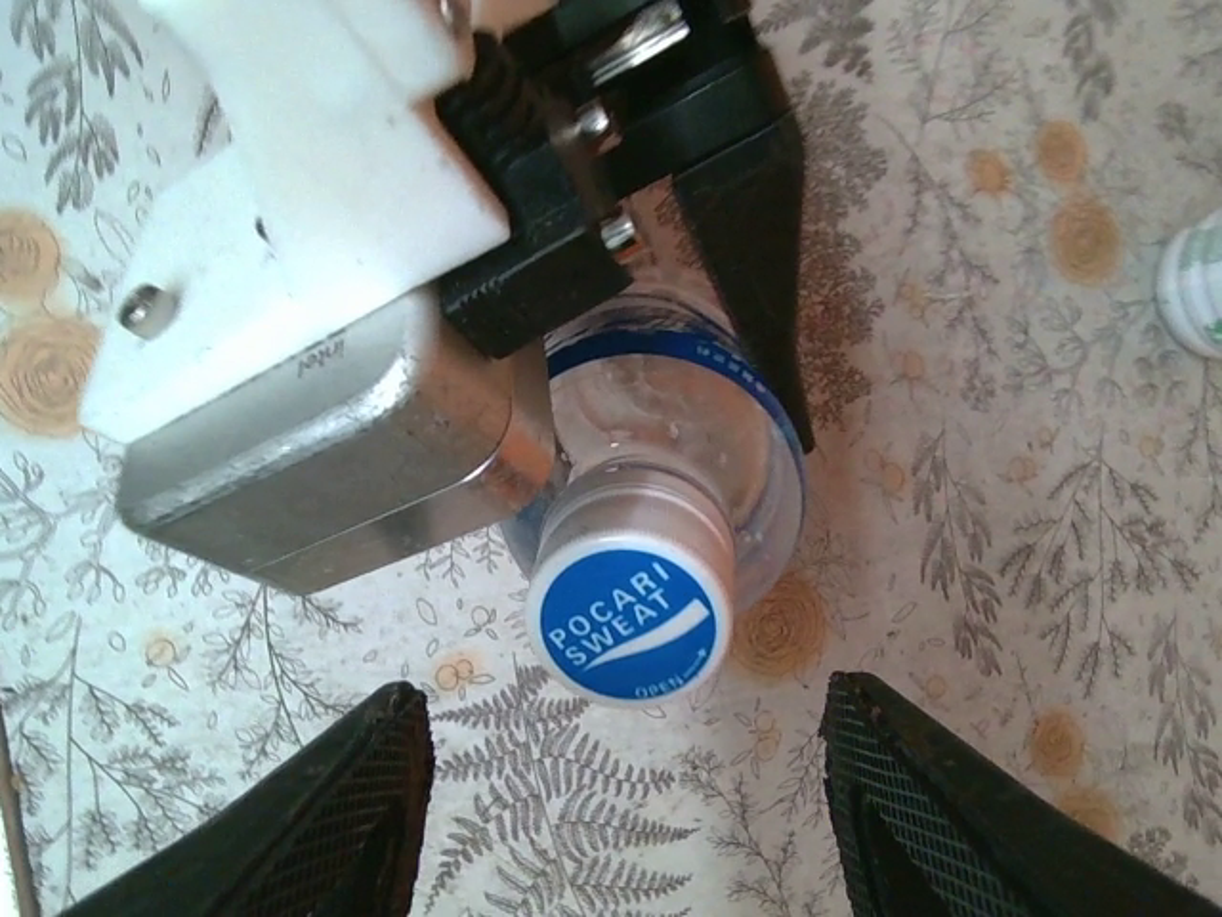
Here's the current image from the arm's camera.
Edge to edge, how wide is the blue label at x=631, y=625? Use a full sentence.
From the image, the width of the blue label at x=631, y=625 is estimated at 2.4 centimetres.
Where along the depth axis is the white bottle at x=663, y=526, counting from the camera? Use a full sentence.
Looking through the camera, the white bottle at x=663, y=526 is about 10.1 centimetres away.
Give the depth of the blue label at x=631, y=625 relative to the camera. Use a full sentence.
In this image, the depth of the blue label at x=631, y=625 is roughly 10.2 centimetres.
